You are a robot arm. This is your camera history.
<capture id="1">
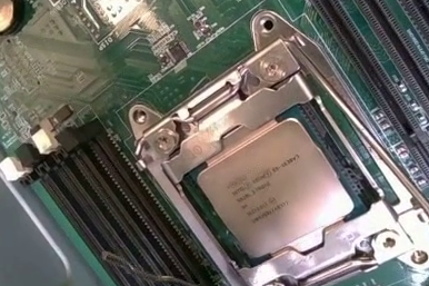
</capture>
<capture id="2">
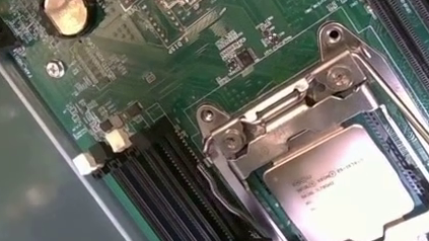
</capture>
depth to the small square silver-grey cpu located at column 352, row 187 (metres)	0.14
